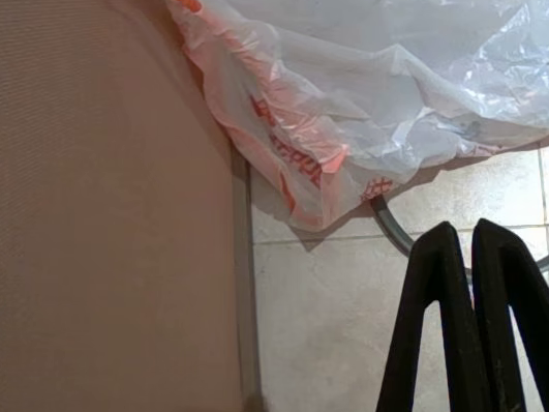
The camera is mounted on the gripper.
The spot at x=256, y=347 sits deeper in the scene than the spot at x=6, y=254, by 14 inches.
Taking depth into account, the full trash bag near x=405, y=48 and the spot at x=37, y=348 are 15 inches apart.
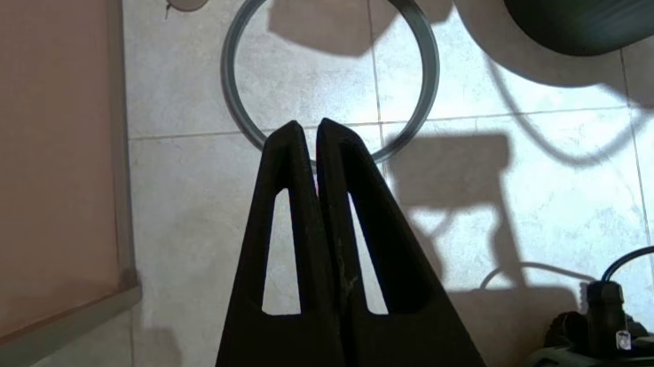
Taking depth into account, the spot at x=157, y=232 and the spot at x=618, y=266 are 21 inches apart.
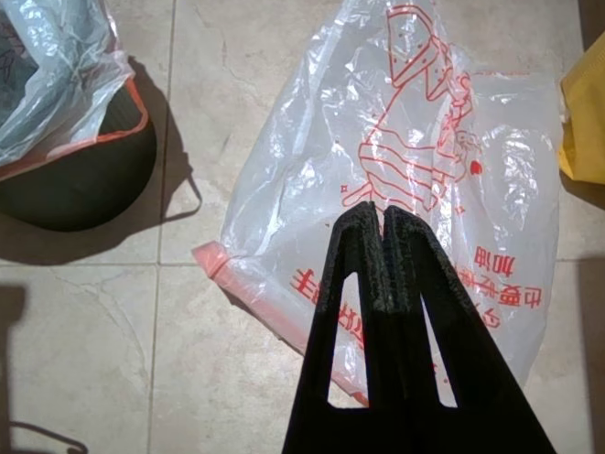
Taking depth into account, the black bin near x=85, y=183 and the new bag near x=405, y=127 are 13 inches apart.
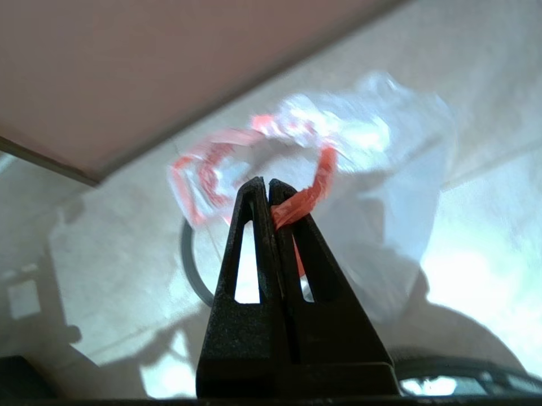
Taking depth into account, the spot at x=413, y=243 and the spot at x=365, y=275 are 3 inches apart.
